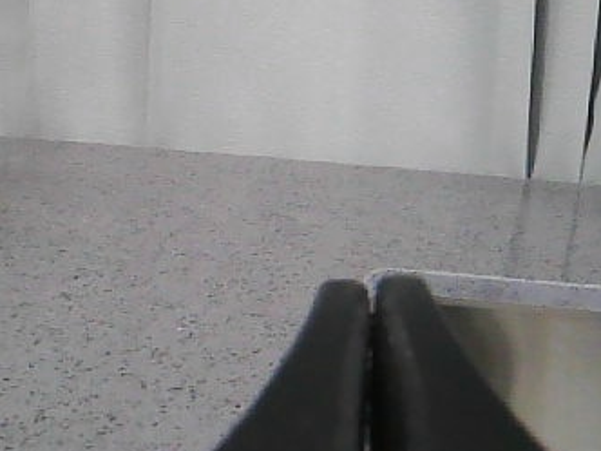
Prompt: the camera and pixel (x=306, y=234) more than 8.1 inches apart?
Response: yes

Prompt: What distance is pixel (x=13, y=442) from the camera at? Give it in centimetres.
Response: 32.5 centimetres

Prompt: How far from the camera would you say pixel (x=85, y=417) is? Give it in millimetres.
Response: 341 millimetres

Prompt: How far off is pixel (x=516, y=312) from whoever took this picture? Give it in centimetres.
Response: 46.3 centimetres

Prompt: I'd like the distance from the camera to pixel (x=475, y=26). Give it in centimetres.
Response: 60.9 centimetres

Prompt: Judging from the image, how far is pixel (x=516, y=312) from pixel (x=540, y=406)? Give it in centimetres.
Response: 4.7 centimetres

